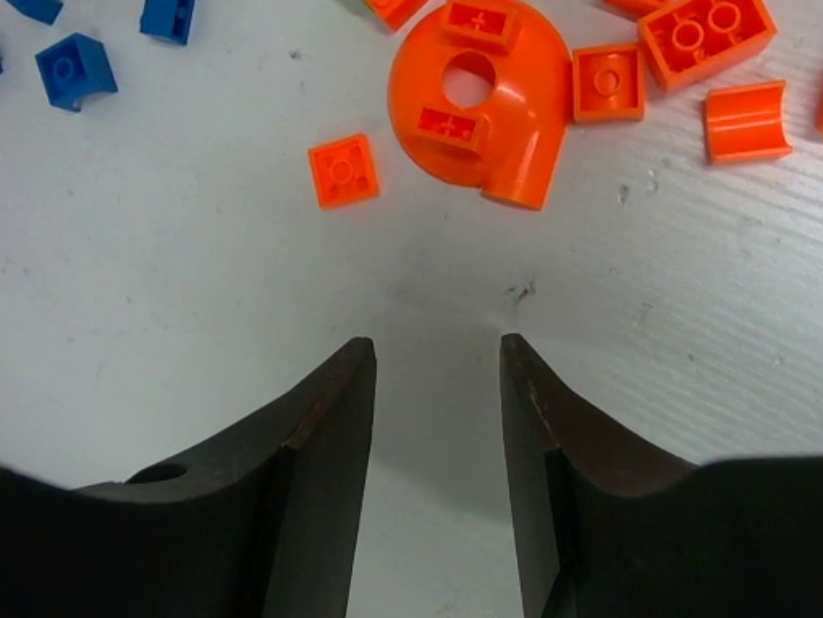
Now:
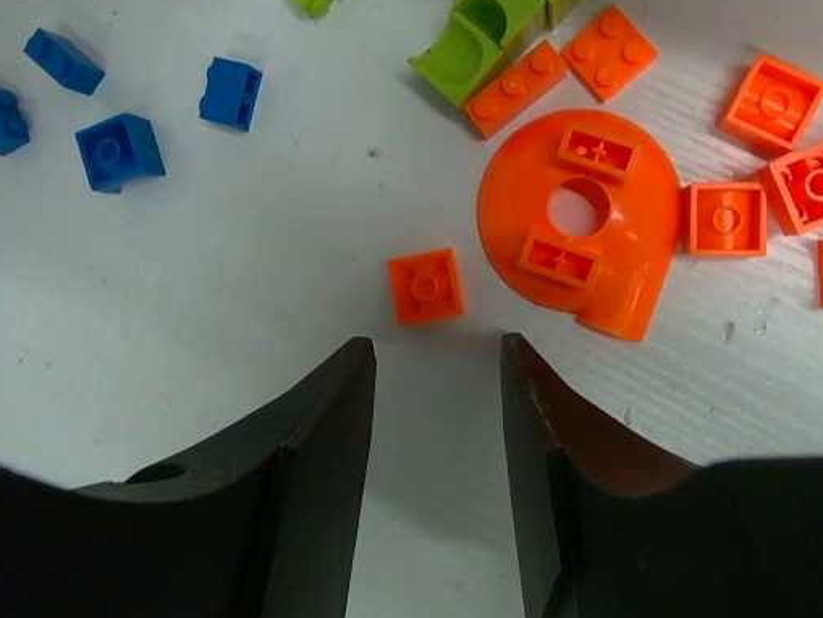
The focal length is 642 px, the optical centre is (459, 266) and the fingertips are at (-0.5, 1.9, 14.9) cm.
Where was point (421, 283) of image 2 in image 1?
[337, 167]
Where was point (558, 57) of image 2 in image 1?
out of view
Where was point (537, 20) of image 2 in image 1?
out of view
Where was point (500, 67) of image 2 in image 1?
out of view
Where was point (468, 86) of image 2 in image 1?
out of view
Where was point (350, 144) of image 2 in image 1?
[274, 49]
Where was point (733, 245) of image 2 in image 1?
[615, 105]
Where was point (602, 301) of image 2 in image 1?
[499, 170]
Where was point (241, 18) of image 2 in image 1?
out of view
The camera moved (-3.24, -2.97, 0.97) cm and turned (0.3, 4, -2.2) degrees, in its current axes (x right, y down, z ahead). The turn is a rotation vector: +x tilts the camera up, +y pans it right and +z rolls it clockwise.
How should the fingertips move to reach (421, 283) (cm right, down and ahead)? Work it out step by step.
Match in image 1: (337, 167)
Lens distortion: small
With the camera's turn undone = (337, 167) rotated by (-0.3, -4, 2.2) degrees = (294, 163)
Disparity in x = 294 − 421 = -127 px
Pixels from centre = 294 − 459 = -165 px
Depth = (focal length × move right − pixels from centre × move ahead) ÷ disparity = (642 × (-3.24) − (-165) × 0.97) ÷ (-127) = (-2080.08 − (-160.05)) ÷ (-127) = -1920.03 ÷ (-127) = 15.1 cm
Right of the camera = (x − centre x) × depth ÷ focal length = (421 − 459) × 15.1 ÷ 642 = -0.9 cm
Down from the camera = (y − centre y) × depth ÷ focal length = (283 − 266) × 15.1 ÷ 642 = 0.4 cm
Offset = (right, down, depth) − fingertips = (-0.9, 0.4, 15.1) − (-0.5, 1.9, 14.9) = (-0.4, -1.5, 0.2) cm
Is that point where the fingertips would close? maybe
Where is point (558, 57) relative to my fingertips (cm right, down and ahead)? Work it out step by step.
Match in image 1: out of view, so can't triangulate
Estimated depth ≈ 14.2 cm
Right of the camera = (x − centre x) × depth ÷ focal length = (558 − 459) × 14.2 ÷ 642 = 2.2 cm
Down from the camera = (y − centre y) × depth ÷ focal length = (57 − 266) × 14.2 ÷ 642 = -4.6 cm
Offset = (right, down, depth) − fingertips = (2.2, -4.6, 14.2) − (-0.5, 1.9, 14.9) = (2.7, -6.5, -0.7) cm
Is that point where the fingertips would close? no
